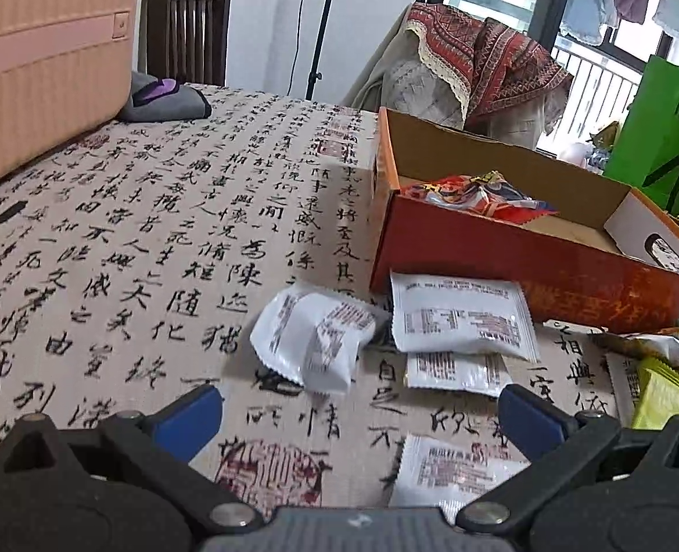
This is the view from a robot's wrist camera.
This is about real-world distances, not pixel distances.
Operator: How long would a straight line from point <243, 408> to point <538, 320> be?
Robot: 20.7 cm
Operator: ok so point <538, 320> and point <133, 30>, which one is further away from the camera in this shot
Robot: point <133, 30>
Operator: Point <322, 339> is how far from point <69, 257>?
Robot: 17.6 cm
Operator: Determine whether point <148, 218> or point <243, 408> is closer to the camera.
Robot: point <243, 408>
